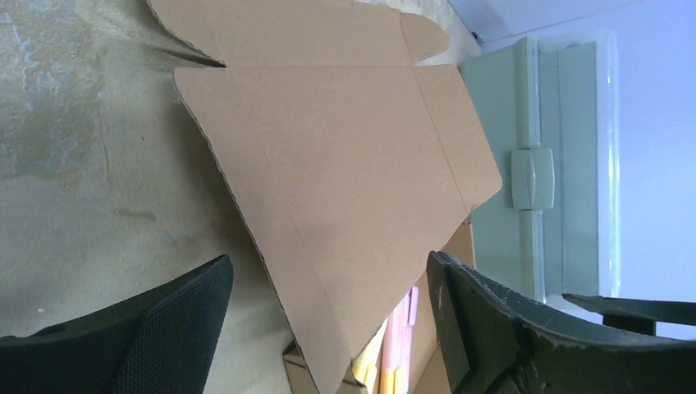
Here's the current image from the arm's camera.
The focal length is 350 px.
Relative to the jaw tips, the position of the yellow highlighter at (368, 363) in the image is lower.
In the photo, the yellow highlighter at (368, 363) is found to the right of the gripper.
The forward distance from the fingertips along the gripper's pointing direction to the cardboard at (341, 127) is 5.1 inches.
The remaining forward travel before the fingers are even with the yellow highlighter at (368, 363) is 0.6 inches.
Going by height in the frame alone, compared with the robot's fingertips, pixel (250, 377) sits lower.
